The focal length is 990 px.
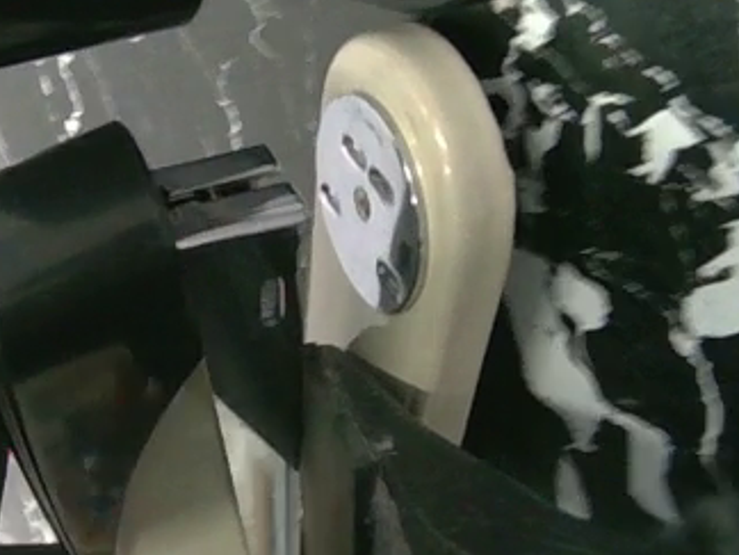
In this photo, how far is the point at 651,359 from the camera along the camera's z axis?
123 mm

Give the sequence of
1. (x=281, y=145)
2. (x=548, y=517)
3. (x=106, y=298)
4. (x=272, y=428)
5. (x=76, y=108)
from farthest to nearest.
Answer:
(x=76, y=108), (x=281, y=145), (x=272, y=428), (x=106, y=298), (x=548, y=517)

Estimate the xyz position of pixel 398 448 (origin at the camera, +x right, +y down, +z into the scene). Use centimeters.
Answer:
(0.2, 1.7, 10.2)

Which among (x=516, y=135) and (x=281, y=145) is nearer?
(x=516, y=135)

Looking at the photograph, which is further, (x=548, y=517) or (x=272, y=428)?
(x=272, y=428)

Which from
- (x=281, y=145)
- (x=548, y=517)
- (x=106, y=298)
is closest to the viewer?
(x=548, y=517)

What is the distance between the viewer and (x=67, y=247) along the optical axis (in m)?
0.105

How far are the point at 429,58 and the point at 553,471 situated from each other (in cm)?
6.4

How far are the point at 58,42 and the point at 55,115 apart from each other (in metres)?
0.152

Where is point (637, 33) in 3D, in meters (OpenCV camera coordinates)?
(0.026, -0.025, 0.105)

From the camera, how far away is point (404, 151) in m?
0.114

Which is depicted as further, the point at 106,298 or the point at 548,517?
the point at 106,298

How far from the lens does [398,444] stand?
0.337 feet

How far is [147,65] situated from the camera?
7.20 inches

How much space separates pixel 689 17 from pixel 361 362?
0.060 metres

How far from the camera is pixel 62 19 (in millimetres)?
80

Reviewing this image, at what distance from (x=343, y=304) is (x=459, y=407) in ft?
0.069

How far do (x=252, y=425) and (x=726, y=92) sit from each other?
0.234 ft

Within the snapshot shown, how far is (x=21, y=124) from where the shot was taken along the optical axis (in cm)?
24.6

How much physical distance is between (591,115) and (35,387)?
69mm

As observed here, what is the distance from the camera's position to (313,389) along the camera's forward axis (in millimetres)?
128

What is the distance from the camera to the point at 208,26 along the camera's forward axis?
0.530ft

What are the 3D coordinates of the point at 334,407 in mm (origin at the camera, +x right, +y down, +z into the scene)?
(-5, 15, 117)
